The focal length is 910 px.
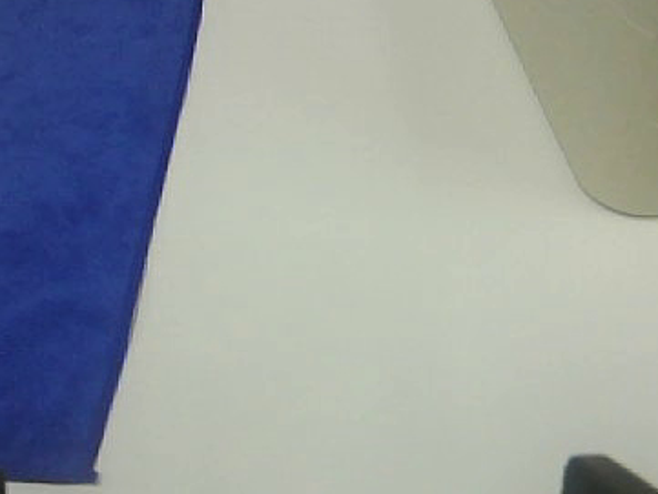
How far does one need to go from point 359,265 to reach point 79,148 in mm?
164

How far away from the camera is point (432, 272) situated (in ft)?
1.37

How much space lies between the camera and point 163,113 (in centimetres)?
48.9

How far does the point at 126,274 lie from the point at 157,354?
48mm

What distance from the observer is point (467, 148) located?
0.47 meters

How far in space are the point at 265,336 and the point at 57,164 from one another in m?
0.15

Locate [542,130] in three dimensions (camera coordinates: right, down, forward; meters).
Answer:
(0.107, -0.058, 0.471)

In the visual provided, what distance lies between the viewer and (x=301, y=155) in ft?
1.52

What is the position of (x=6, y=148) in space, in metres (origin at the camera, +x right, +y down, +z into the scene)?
(-0.168, -0.051, 0.471)

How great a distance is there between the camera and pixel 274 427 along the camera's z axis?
37.0 centimetres

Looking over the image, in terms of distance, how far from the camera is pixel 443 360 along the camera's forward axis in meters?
0.39

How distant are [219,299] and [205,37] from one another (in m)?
0.18

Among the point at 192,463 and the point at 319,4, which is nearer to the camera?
the point at 192,463

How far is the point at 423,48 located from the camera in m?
0.52

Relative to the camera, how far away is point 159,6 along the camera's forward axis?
0.55m

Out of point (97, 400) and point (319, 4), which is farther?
point (319, 4)

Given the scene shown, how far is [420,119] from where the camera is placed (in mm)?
480

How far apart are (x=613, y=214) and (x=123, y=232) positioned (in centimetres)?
23.1

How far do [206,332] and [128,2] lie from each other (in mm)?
242

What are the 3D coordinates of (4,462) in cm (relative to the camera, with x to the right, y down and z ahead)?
(-13.2, 8.8, 36.3)
